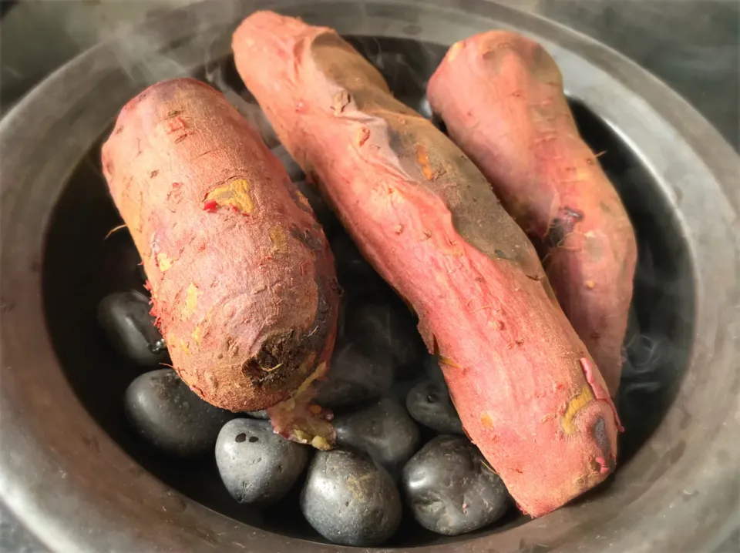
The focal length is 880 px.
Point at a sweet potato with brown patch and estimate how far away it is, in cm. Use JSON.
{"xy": [440, 258], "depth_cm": 25.6}
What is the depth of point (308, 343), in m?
0.240
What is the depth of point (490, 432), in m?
0.253
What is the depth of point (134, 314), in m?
0.288
